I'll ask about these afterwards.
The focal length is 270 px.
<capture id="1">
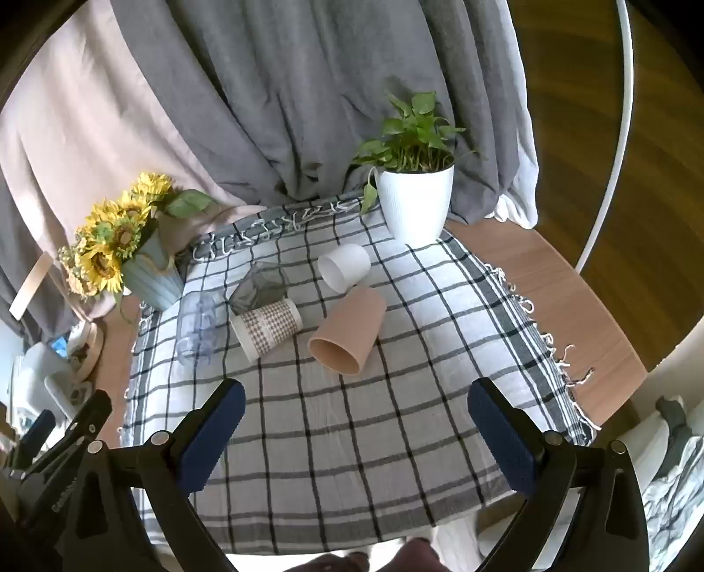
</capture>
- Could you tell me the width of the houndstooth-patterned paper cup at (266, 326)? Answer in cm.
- Roughly 5.7cm
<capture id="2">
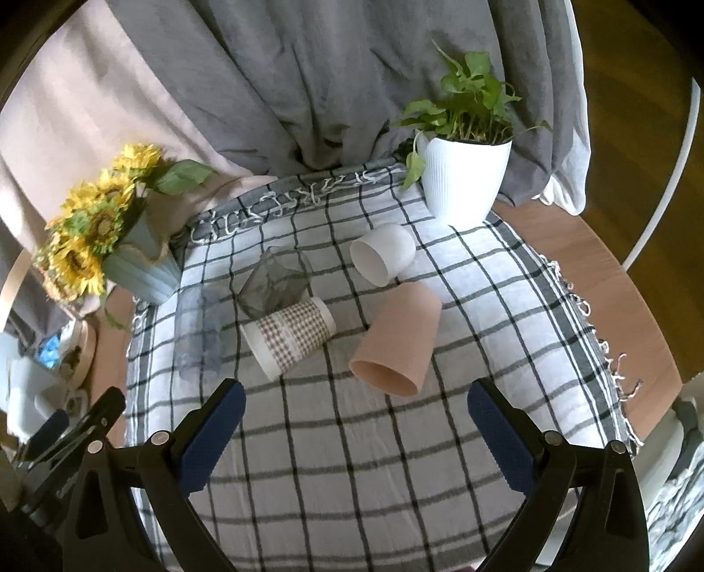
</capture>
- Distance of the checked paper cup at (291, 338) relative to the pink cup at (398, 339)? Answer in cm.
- Roughly 10.9cm
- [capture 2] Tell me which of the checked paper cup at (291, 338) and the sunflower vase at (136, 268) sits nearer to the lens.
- The checked paper cup
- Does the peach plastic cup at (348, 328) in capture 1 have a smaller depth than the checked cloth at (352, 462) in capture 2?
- No
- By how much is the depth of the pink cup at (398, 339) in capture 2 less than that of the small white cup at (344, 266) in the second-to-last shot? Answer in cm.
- 15.8cm
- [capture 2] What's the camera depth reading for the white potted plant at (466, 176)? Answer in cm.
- Roughly 30.6cm
